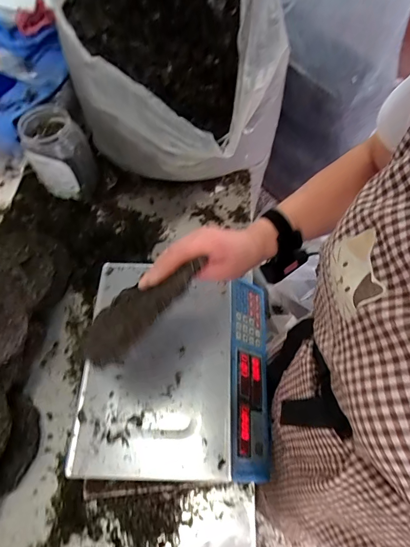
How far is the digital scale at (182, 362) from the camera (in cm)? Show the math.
Opposite edges: (147, 264), (147, 481)
Actual size ≈ 36.6 cm
Apparent size = 481 - 264 = 217 px
Focal length ≈ 360 px
Distance = focal length * actual size / apparent size = 360 * 36.6 / 217 = 60.7 cm
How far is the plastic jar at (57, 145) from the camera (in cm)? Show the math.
Opposite edges: (32, 109), (87, 199)
Actual size ≈ 25.4 cm
Apparent size = sqrt((87 - 32)^2 + (199 - 109)^2) = 105 px
Distance = focal length * actual size / apparent size = 360 * 25.4 / 105 = 87.1 cm
